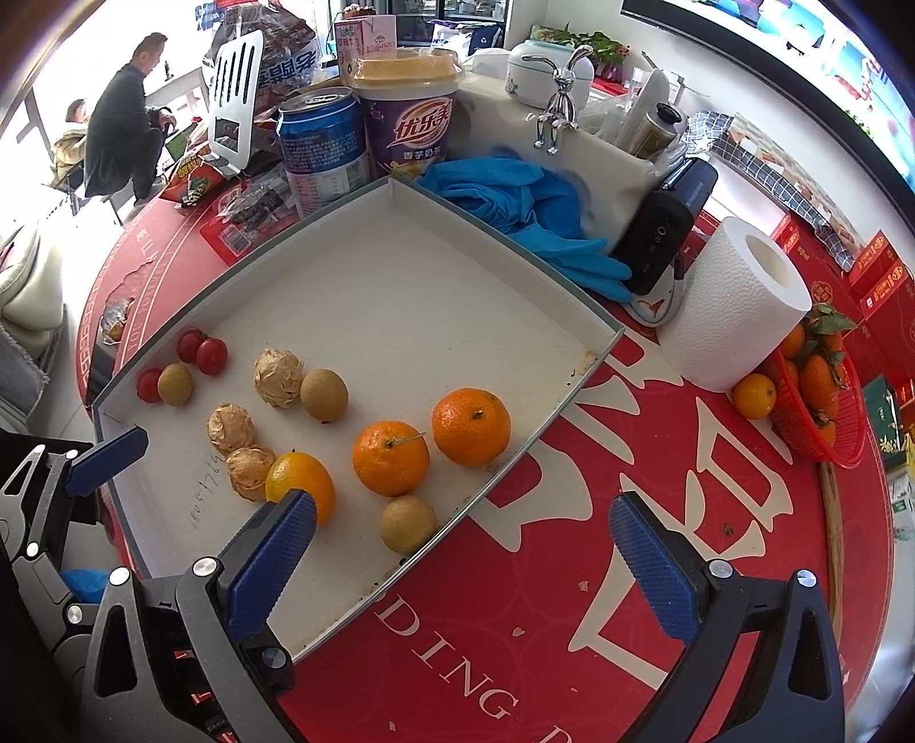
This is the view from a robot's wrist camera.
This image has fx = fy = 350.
Q1. What distance is the blue can from the camera at?
A1. 0.168 meters

Q2. Grasp planning: width of the orange located at [472, 424]?
A2. 0.036 meters

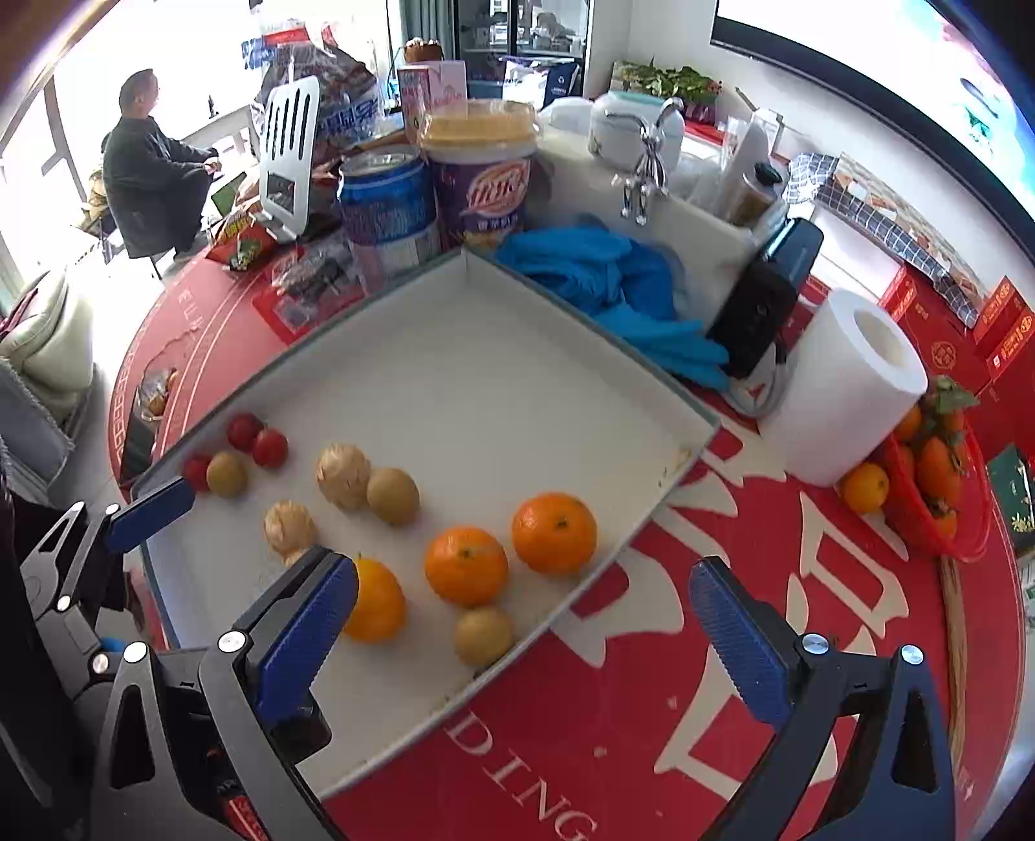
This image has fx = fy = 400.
Q3. What distance is the orange located at [551, 530] from the camera at?
A3. 0.160 meters

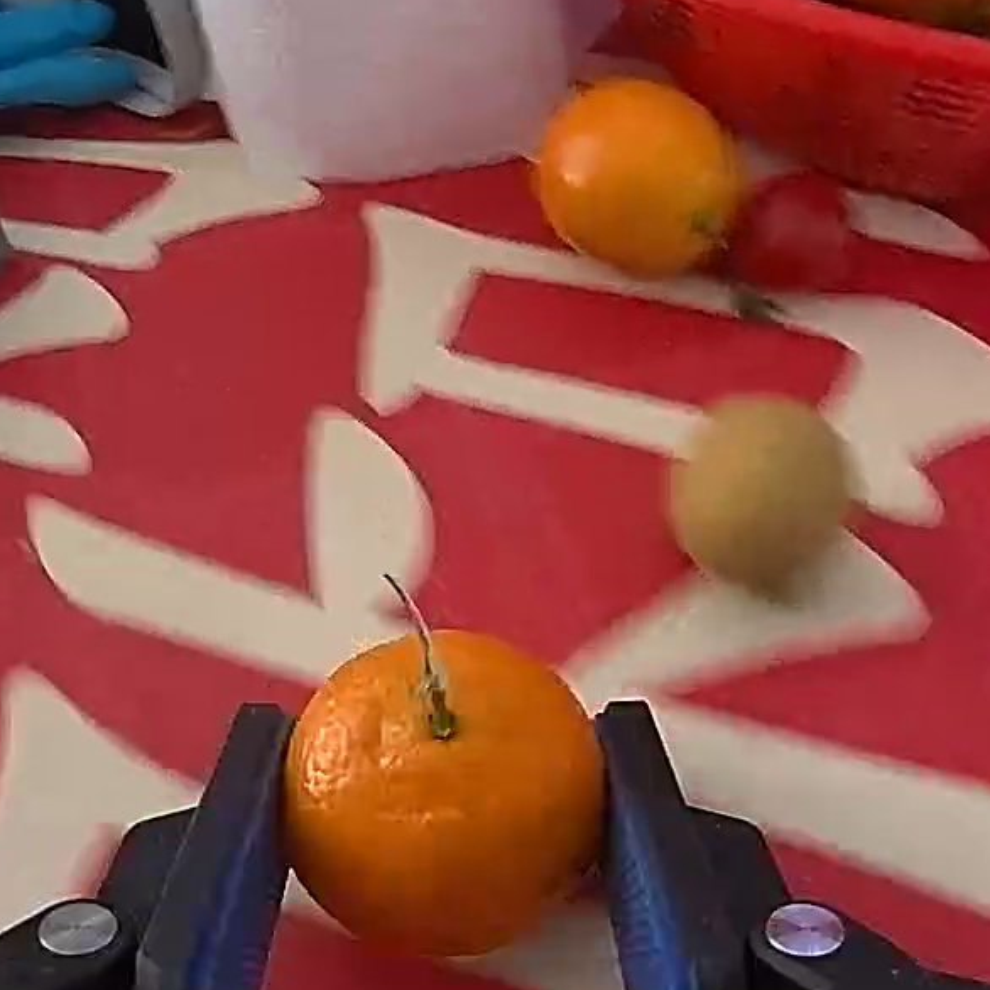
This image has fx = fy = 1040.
Q4. What distance is the wrinkled tan fruit located at [766, 487] from the camera at?
A4. 0.127 meters

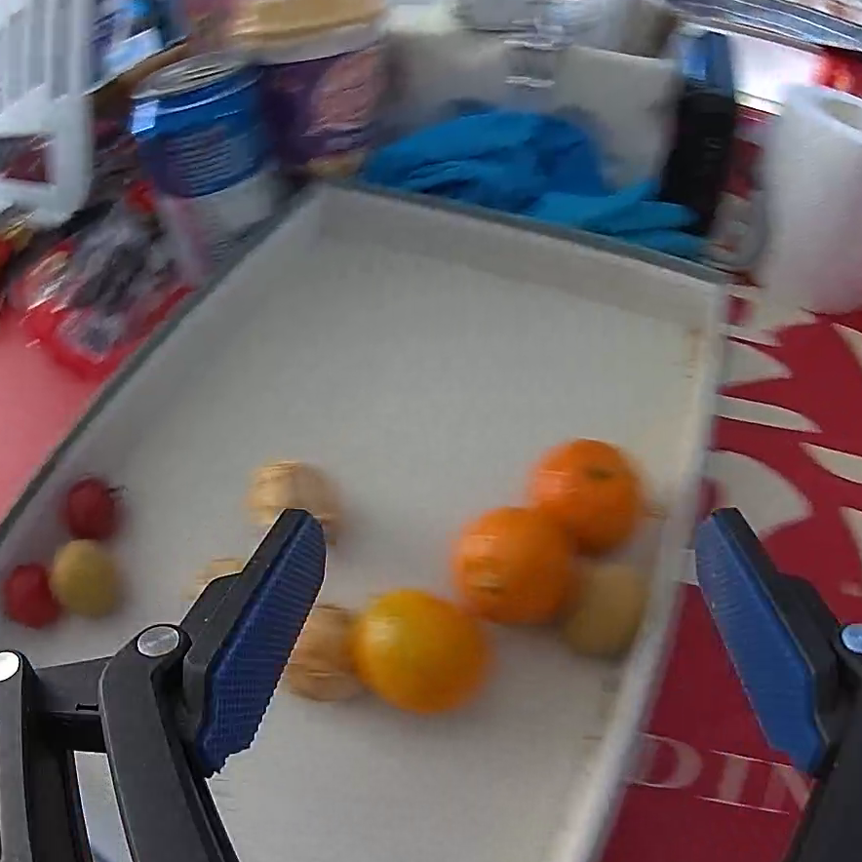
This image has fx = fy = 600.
Q5. What distance is the tangerine located at [510, 552] from the camera at?
A5. 0.157 meters

